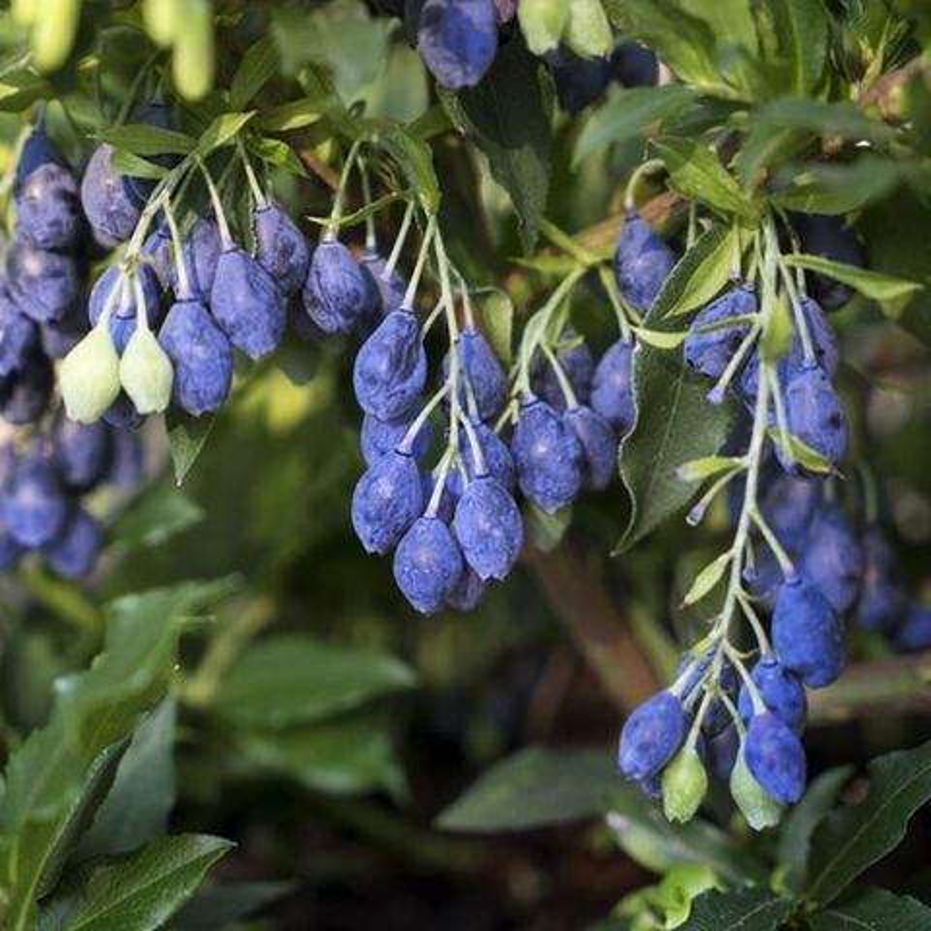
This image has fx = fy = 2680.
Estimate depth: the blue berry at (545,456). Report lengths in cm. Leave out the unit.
25.0
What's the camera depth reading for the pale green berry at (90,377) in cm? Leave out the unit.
24.1
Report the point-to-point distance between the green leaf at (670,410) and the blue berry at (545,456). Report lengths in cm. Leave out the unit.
1.2
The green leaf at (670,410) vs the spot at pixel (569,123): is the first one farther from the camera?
no
